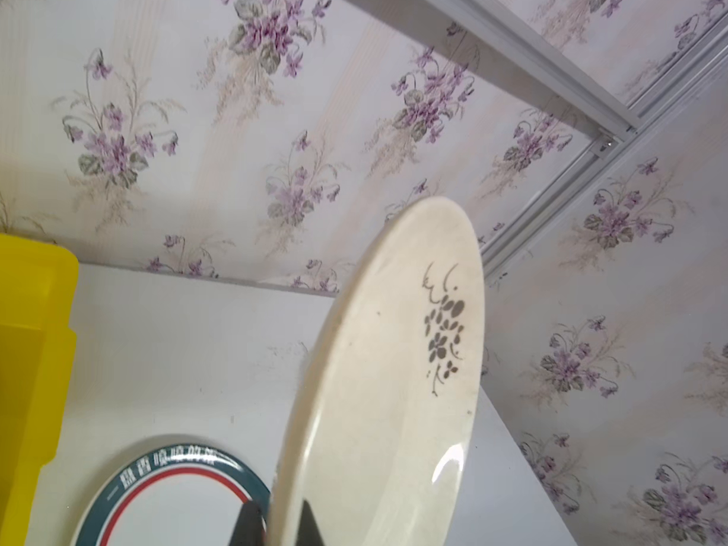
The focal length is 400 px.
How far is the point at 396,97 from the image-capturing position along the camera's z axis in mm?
525

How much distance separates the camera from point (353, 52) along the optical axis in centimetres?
46.0

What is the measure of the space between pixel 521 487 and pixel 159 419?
52.2 centimetres

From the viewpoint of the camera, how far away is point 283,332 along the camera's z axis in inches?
20.84

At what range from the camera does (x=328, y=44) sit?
1.450ft

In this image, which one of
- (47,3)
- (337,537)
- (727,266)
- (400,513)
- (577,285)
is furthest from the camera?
(577,285)

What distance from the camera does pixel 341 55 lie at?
1.497 feet

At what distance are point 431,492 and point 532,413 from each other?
0.64 metres

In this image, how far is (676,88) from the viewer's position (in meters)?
0.67

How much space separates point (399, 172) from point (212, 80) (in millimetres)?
293

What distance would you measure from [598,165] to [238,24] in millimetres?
590

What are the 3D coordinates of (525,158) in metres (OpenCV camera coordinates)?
(0.237, -0.164, 0.698)

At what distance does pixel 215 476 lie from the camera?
0.34 m

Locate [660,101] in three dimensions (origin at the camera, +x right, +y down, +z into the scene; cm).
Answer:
(40.2, -22.3, 68.2)

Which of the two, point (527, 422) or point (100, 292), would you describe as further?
point (527, 422)

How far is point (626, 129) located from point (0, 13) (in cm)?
77.9

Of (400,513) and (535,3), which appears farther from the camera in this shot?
(535,3)

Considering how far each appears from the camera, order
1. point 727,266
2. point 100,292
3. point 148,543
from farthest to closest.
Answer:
point 727,266, point 100,292, point 148,543

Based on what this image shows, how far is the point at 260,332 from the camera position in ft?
1.65

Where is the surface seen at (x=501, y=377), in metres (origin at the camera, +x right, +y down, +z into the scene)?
(0.243, 0.184, 0.808)

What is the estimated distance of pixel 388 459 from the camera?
0.16m

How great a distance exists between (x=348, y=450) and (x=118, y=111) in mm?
401

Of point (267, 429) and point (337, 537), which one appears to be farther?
point (267, 429)
